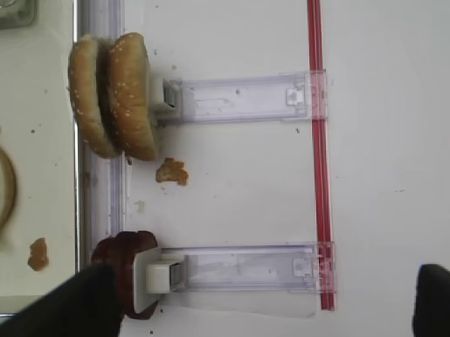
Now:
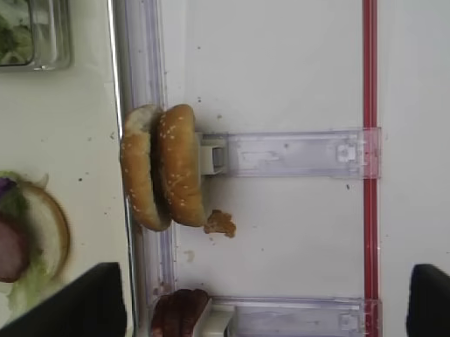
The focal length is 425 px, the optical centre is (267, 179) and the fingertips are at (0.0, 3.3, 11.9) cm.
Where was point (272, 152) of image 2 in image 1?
[224, 99]
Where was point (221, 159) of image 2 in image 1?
[173, 100]
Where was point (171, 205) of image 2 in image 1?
[117, 119]
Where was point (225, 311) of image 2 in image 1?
[174, 259]
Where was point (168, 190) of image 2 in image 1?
[114, 103]
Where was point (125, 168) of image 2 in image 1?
[71, 71]
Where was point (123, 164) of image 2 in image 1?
[69, 67]
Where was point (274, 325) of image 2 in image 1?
[226, 275]
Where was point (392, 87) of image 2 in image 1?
[335, 34]
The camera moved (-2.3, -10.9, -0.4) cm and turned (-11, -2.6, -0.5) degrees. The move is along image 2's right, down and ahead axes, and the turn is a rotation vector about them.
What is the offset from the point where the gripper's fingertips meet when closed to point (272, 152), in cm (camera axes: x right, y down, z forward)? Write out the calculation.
Same point in image 1: (224, 99)
Lens distortion: small
With the camera's turn undone = (224, 99) rotated by (11, 2.6, 0.5) degrees = (243, 10)
Shift in y = 10 - 152 = -142 px
Pixels from centre = 10 - 179 = -169 px
Depth = (focal length * move down - pixels from centre * move ahead) / shift = (425 * (-10.9) - (-169) * (-0.4)) / (-142) = (-4632.5 - 67.6) / (-142) = -4700.1 / (-142) = 33.1 cm
Right of the camera = (x - centre x) * depth / focal length = (272 - 267) * 33.1 / 425 = 0.4 cm
Down from the camera = (y - centre y) * depth / focal length = (152 - 179) * 33.1 / 425 = -2.1 cm
From the fingertips = (right, down, depth) - fingertips = (0.4, -2.1, 33.1) - (0.0, 3.3, 11.9) = (0.4, -5.4, 21.2) cm
Is that point where the fingertips would close? no
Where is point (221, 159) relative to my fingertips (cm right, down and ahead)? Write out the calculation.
Same point in image 1: (173, 100)
Lens distortion: small
With the camera's turn undone = (173, 100) rotated by (11, 2.6, 0.5) degrees = (189, 12)
Shift in y = 12 - 159 = -147 px
Pixels from centre = 12 - 179 = -167 px
Depth = (focal length * move down - pixels from centre * move ahead) / shift = (425 * (-10.9) - (-167) * (-0.4)) / (-147) = (-4632.5 - 66.8) / (-147) = -4699.3 / (-147) = 32.0 cm
Right of the camera = (x - centre x) * depth / focal length = (221 - 267) * 32.0 / 425 = -3.5 cm
Down from the camera = (y - centre y) * depth / focal length = (159 - 179) * 32.0 / 425 = -1.5 cm
From the fingertips = (right, down, depth) - fingertips = (-3.5, -1.5, 32.0) - (0.0, 3.3, 11.9) = (-3.5, -4.8, 20.1) cm
Is that point where the fingertips would close? no
